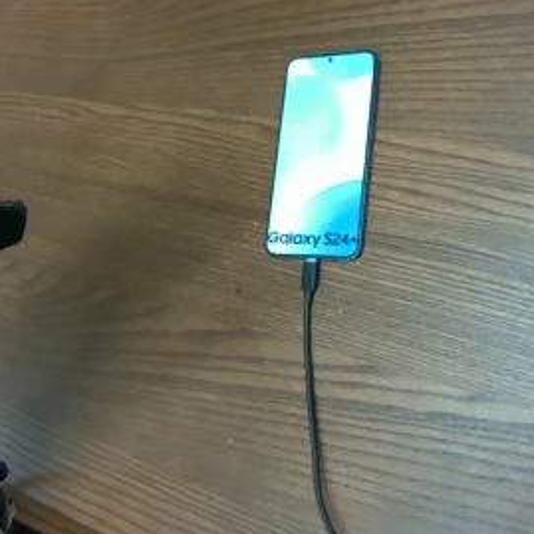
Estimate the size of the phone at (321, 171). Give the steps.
Actual size ≈ 15.8 cm
Edges: (313, 257), (332, 54)
Size in pixels = sqrt((332 - 313)^2 + (257 - 54)^2) = 204 px
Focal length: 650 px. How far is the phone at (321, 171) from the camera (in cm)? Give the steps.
Depth = focal length * actual size / size in pixels = 650 * 15.8 / 204 = 50.3 cm
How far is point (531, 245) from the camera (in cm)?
41.6
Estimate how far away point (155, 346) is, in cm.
51.7
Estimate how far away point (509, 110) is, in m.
0.440
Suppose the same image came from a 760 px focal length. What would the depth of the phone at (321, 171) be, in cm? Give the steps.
Depth = focal length * actual size / size in pixels = 760 * 15.8 / 204 = 58.9 cm
